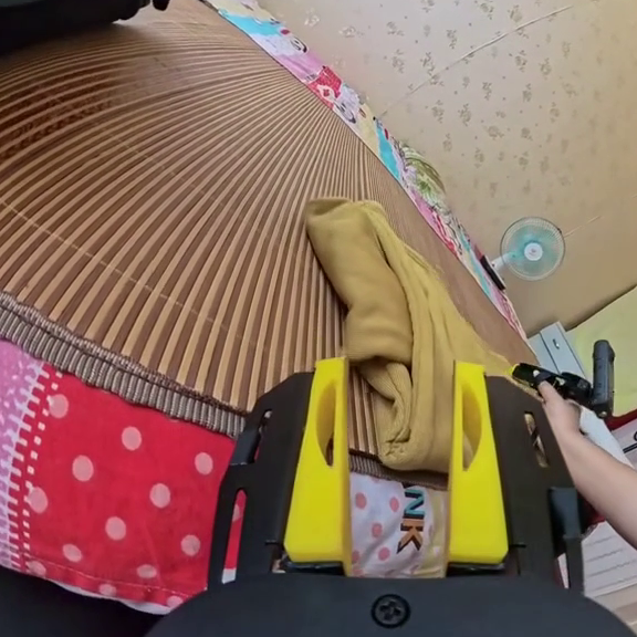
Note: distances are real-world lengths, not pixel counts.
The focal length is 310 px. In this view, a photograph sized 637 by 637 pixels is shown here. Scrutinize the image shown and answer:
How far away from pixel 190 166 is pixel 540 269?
2.330m

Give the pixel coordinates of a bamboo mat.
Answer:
(125, 201)

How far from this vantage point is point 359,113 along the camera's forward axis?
1.413 m

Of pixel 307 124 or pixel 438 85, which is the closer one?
pixel 307 124

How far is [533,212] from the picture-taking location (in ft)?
6.586

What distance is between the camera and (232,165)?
344mm

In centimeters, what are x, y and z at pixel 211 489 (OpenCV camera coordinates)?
(-6.0, 8.5, 14.7)

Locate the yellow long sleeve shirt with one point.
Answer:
(389,313)

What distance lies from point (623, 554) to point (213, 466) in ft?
12.530

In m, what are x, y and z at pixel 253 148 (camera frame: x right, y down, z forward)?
(-0.098, -0.230, 0.405)

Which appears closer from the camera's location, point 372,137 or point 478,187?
point 372,137

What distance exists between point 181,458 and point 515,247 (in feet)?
7.829

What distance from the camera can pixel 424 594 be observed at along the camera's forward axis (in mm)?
39

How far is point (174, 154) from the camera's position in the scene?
281mm

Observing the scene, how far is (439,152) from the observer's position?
185.4cm

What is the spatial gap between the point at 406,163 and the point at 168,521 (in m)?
1.928

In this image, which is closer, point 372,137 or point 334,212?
point 334,212

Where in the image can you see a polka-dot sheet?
[92, 479]

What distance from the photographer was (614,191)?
169.0cm

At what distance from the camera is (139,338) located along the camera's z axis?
0.165 metres
